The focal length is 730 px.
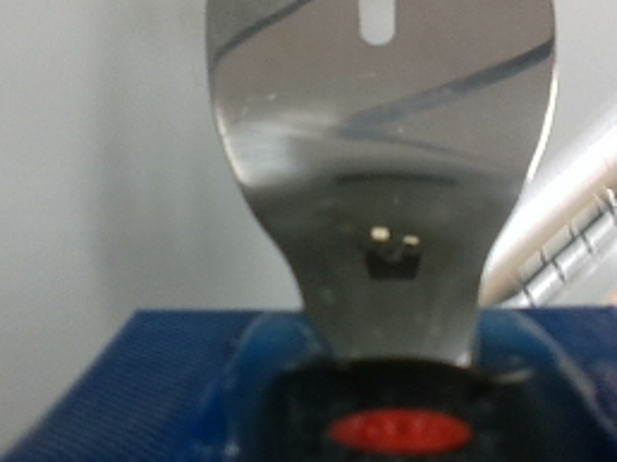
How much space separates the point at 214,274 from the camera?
0.190 meters

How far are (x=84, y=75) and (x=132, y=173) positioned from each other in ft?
0.106

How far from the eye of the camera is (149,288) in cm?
18.9

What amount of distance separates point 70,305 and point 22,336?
0.014m

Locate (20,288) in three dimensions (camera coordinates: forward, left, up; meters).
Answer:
(0.189, 0.074, -0.015)

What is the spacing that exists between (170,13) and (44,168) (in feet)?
0.186

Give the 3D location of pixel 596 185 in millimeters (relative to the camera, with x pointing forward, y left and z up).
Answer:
(211, -83, 13)

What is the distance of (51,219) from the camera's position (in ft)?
0.635

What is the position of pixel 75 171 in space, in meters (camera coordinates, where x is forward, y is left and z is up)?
(0.197, 0.062, 0.016)

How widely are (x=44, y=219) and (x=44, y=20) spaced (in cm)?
5.8

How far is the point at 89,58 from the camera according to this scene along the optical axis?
0.205 m

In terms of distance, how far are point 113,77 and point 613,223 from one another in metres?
0.274

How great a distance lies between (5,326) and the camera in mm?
187

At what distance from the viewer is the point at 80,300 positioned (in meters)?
0.188

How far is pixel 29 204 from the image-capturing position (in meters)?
0.195

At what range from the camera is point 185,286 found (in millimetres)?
189

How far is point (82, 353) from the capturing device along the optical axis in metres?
0.185

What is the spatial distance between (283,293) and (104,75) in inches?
3.11
